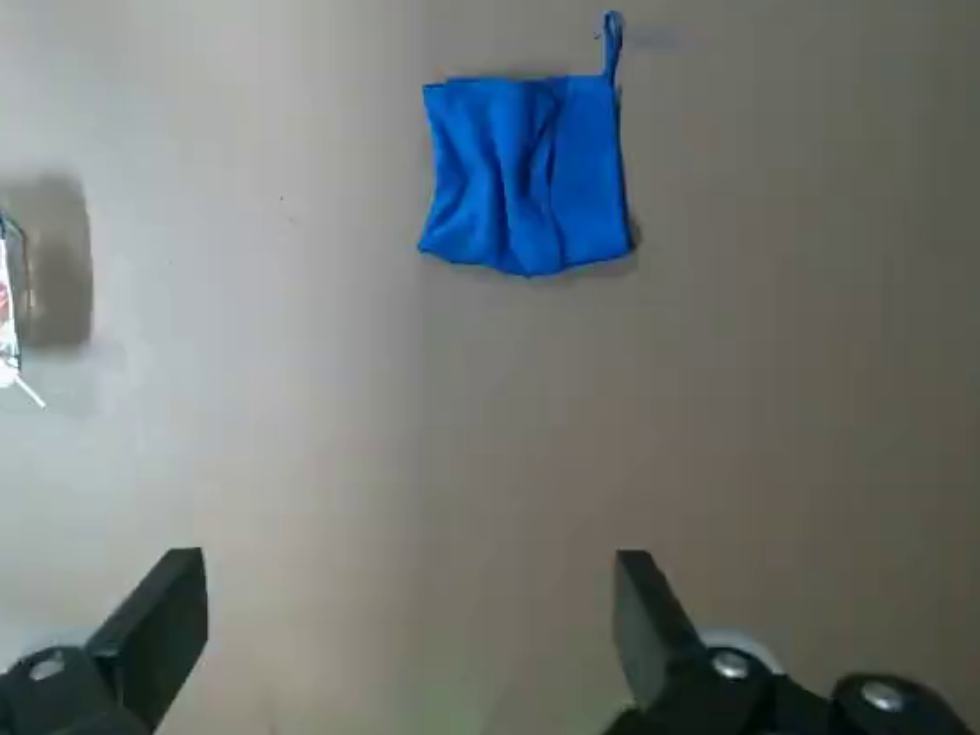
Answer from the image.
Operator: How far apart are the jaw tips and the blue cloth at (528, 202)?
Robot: Looks like 411 millimeters.
